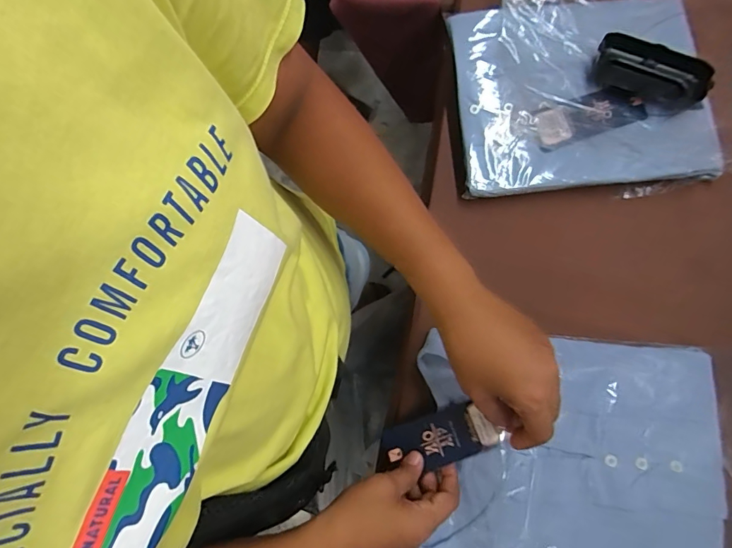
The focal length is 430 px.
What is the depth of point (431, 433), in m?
0.40
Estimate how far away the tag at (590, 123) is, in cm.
46.1
